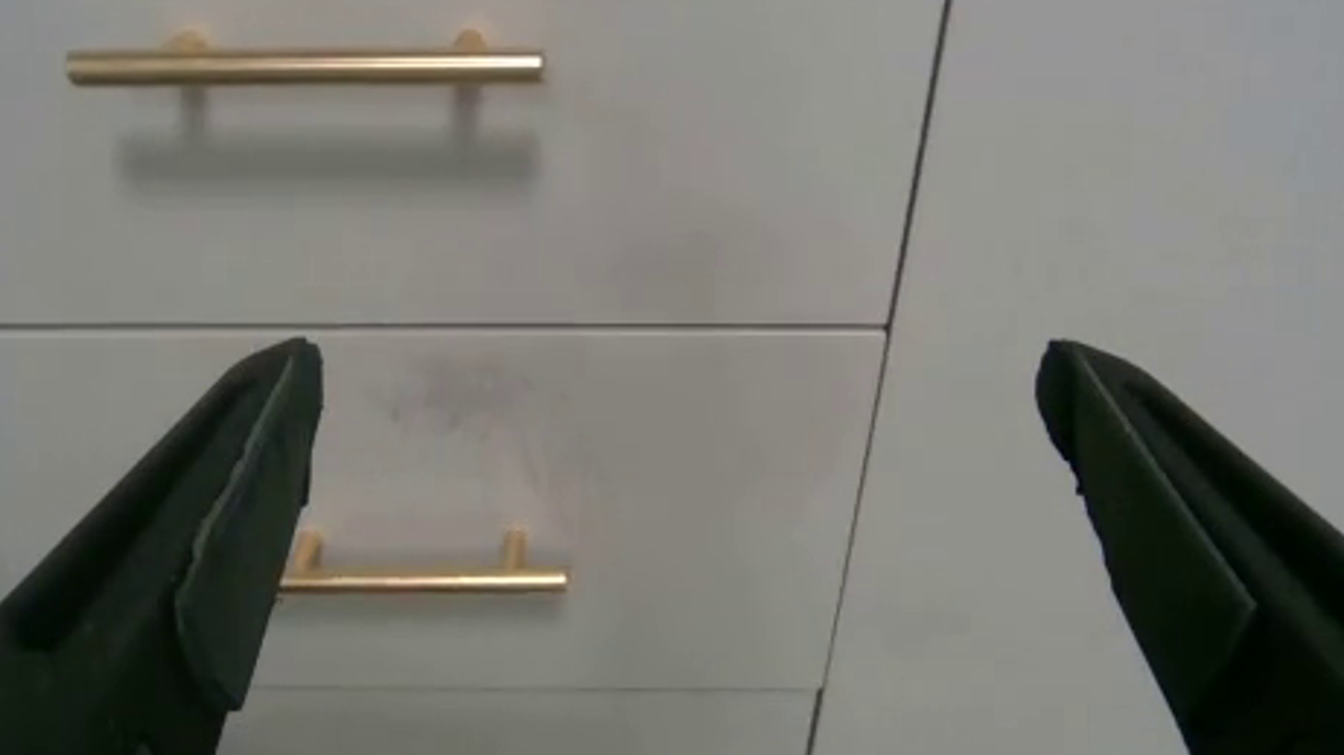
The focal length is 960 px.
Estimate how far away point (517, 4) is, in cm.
29.9
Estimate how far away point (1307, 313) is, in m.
0.39
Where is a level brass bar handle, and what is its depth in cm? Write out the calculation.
Position in the image: (310, 68)
Opposite edges: (68, 58), (543, 58)
Size in pixels = 543 − 68 = 475 px
Physical size ≈ 14.3 cm
Depth = focal length × physical size / size in pixels = 960 × 14.3 / 475 = 28.9 cm
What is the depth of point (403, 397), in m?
0.40
